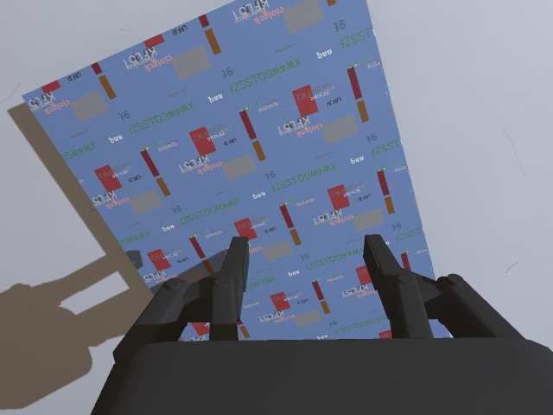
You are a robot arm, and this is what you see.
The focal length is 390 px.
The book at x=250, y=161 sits 7in from the camera.
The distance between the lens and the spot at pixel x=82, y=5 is 7in.
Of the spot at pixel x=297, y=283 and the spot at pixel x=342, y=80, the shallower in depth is the spot at pixel x=342, y=80.
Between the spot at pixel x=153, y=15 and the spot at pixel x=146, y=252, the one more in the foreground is the spot at pixel x=153, y=15.
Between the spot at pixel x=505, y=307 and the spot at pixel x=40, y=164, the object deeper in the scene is the spot at pixel x=505, y=307.
